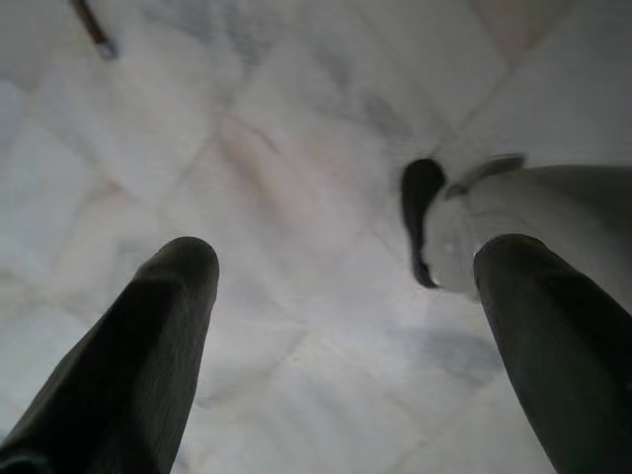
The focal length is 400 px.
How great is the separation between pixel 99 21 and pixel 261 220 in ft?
1.225

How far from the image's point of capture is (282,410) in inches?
26.45

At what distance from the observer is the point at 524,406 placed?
82mm

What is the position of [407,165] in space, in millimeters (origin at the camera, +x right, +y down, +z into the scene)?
(128, -103, 582)

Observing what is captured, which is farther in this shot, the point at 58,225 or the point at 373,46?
the point at 58,225

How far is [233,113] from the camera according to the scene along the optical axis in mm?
592

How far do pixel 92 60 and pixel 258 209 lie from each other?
1.092 ft

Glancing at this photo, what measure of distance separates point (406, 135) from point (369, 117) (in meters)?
0.059

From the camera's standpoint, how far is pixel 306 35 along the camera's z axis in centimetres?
56.9

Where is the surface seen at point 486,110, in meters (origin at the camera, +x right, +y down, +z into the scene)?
(0.235, -0.177, 0.560)

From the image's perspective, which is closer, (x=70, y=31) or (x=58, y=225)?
(x=70, y=31)

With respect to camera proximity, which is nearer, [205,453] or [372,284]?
[372,284]

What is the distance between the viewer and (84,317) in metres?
0.680

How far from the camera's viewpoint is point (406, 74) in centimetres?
56.2

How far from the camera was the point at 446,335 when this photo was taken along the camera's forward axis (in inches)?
24.50

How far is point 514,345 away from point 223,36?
61.1 centimetres

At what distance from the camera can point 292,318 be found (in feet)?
2.105

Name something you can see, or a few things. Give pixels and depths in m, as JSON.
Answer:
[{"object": "pale floor tiles", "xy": [267, 148], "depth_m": 0.598}]
